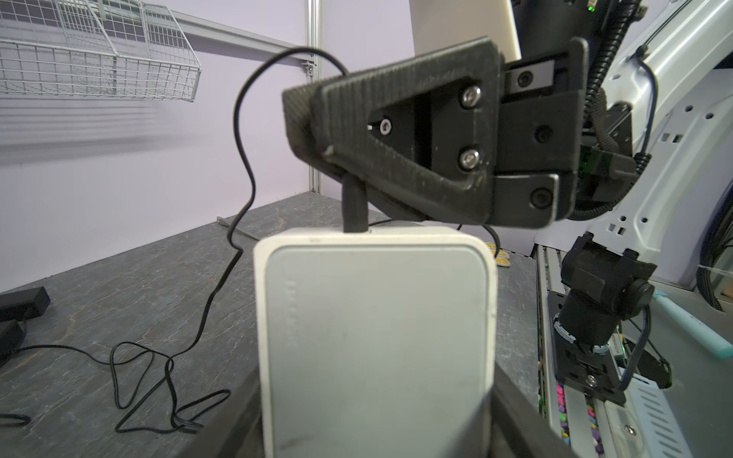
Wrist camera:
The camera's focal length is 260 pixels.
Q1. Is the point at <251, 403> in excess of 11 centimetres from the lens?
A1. no

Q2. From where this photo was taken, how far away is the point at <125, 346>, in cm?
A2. I'd estimate 31.9 centimetres.

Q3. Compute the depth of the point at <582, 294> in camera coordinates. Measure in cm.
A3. 35.7 centimetres, roughly.

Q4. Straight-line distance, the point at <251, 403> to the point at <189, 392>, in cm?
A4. Roughly 28.6 centimetres in a straight line.

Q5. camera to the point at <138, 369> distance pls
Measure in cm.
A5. Depth: 29.5 centimetres.

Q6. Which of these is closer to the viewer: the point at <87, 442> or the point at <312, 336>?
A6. The point at <312, 336>, by the look of it.

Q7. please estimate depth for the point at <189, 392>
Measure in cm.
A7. 27.7 centimetres.

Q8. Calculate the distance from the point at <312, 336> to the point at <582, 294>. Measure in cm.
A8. Around 42.4 centimetres, point to point.

